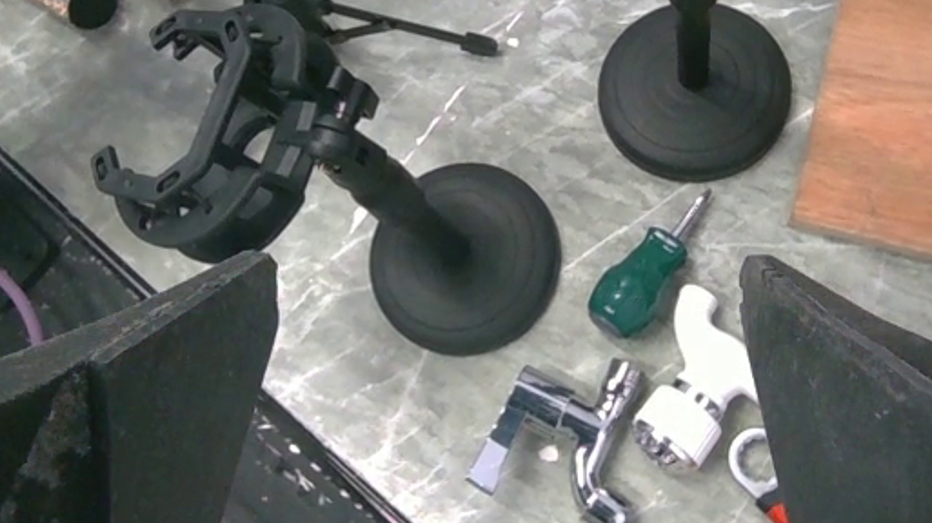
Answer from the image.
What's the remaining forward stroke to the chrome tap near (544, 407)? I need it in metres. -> 0.082 m
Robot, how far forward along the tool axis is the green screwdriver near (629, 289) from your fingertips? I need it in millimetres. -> 131 mm
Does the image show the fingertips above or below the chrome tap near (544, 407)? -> Above
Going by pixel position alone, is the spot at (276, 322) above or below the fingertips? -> Below
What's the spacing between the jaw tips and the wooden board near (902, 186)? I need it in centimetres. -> 32.8 cm
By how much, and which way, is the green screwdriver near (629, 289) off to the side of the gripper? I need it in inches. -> Right 2.1 in
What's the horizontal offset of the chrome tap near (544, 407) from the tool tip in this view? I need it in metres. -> Right 0.011 m
